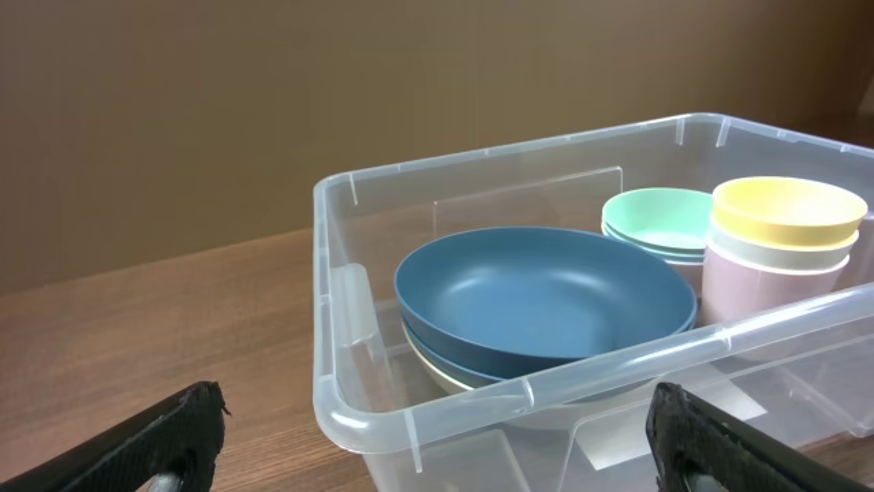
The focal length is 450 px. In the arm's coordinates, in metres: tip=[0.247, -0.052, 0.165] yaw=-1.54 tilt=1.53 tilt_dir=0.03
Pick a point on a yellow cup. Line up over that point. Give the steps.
Yellow cup: at (790, 207)
Spot straight below the gripper: below the picture
Error right in the picture ≈ 0.216 m
Error up in the picture ≈ 0.185 m
Picture right, in the arm's axes = (cos(yaw), sin(yaw)) = (cos(-1.54), sin(-1.54)) = (0.031, -1.000)
Picture up, in the arm's axes = (-sin(yaw), cos(yaw)) = (1.000, 0.031)
Move = error right × picture right + error up × picture up = 0.216 × (0.031, -1.000) + 0.185 × (1.000, 0.031) = (0.192, -0.210) m
New position = tip + move = (0.247, -0.052) + (0.192, -0.210) = (0.439, -0.262) m
Length of the move = √(0.192² + (-0.210)²) = 0.285 m
Lined up before the move (within 0.02 m)? 0.285 ≥ 0.02, so no
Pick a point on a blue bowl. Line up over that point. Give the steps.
Blue bowl: at (548, 295)
Spot straight below the gripper: below the picture
Error right in the picture ≈ 0.078 m
Error up in the picture ≈ 0.242 m
Picture right, in the arm's axes = (cos(yaw), sin(yaw)) = (cos(-1.54), sin(-1.54)) = (0.031, -1.000)
Picture up, in the arm's axes = (-sin(yaw), cos(yaw)) = (1.000, 0.031)
Move = error right × picture right + error up × picture up = 0.078 × (0.031, -1.000) + 0.242 × (1.000, 0.031) = (0.244, -0.070) m
New position = tip + move = (0.247, -0.052) + (0.244, -0.070) = (0.491, -0.122) m
Length of the move = √(0.244² + (-0.070)²) = 0.254 m
Lined up before the move (within 0.02 m)? 0.254 ≥ 0.02, so no
